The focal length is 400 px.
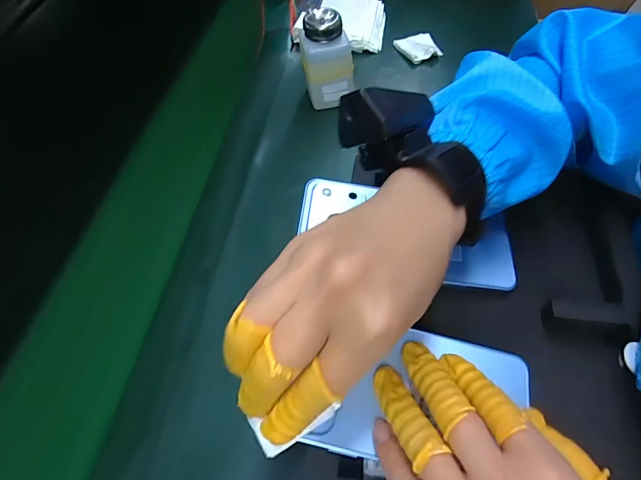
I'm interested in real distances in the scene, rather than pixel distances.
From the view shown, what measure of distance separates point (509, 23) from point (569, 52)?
946mm

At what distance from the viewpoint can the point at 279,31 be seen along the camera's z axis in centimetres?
52.5

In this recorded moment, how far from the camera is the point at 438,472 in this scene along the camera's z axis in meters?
0.19

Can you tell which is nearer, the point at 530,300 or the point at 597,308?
the point at 597,308

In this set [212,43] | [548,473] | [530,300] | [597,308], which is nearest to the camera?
[548,473]

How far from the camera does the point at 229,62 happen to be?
0.51 meters

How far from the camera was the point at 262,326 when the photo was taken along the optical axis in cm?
18.1

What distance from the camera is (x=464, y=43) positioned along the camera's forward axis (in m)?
1.06

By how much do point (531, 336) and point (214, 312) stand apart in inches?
9.79

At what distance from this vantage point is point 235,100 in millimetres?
525

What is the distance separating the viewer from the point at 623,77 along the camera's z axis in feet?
0.76

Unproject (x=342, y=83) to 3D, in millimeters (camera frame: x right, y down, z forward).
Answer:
(26, -178, 438)

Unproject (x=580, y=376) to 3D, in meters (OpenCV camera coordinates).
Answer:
(0.183, 0.095, 0.268)

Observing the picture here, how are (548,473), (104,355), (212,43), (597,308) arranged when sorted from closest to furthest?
(548,473)
(597,308)
(104,355)
(212,43)

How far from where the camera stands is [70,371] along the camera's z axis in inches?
17.03

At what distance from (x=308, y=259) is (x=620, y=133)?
0.739 ft

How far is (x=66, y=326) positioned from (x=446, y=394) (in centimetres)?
38.8

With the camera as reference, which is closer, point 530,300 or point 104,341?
point 530,300

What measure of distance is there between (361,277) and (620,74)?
230mm

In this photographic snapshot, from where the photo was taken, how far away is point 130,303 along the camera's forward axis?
468 mm

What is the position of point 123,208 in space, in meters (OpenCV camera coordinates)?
(-0.219, -0.040, 0.489)

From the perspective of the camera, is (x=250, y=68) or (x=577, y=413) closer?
(x=577, y=413)

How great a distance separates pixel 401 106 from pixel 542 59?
0.13 meters
